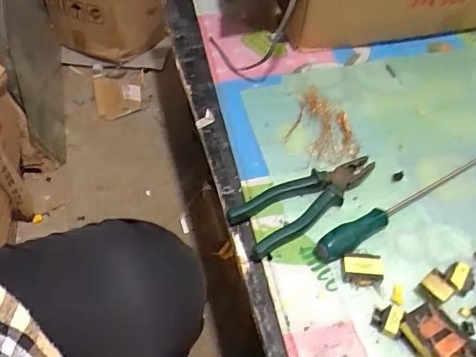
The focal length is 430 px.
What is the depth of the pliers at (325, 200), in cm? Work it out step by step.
Edge pixels: (232, 225), (367, 156)
Actual size parallel to the image plane ≈ 18.8 cm
Apparent size = sqrt((367 - 232)^2 + (225 - 156)^2) = 152 px
Distance = focal length * actual size / apparent size = 430 * 18.8 / 152 = 53.2 cm
